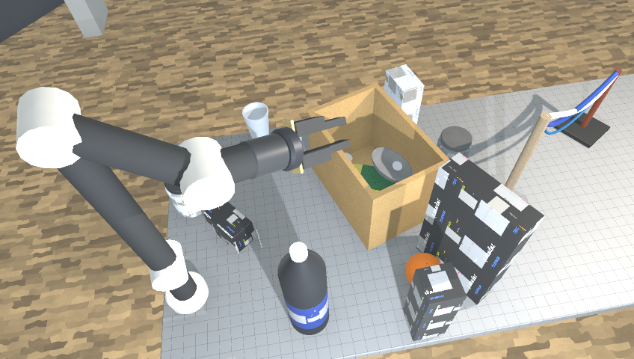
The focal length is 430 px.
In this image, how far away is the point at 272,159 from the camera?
0.644m

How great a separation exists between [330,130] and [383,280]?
39.8 cm

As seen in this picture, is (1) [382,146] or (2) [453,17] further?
(2) [453,17]

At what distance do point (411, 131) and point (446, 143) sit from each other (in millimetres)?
112

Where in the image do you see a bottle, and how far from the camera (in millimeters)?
(304, 289), 745 millimeters

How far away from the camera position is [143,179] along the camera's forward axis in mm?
2019

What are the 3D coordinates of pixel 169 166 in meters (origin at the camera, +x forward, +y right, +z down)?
(0.566, -0.195, -0.017)

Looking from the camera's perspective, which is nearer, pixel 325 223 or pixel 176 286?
pixel 176 286

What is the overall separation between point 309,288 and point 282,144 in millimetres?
262

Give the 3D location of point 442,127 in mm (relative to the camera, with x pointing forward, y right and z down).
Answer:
(1283, 376, -155)

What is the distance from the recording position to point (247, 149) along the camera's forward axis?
62.6 centimetres

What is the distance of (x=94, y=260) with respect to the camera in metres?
1.774

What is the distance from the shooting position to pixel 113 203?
2.140 ft

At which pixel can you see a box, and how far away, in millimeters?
(231,226), 1024 millimeters

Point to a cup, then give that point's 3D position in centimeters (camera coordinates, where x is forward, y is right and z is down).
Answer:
[256,114], at (126.0, -17.9, -19.2)

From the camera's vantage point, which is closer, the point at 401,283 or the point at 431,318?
the point at 431,318

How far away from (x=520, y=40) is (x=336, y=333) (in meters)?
2.264

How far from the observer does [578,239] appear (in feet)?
3.418

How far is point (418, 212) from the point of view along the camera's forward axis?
1.029 m

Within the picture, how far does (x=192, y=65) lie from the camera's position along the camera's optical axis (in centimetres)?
251.8
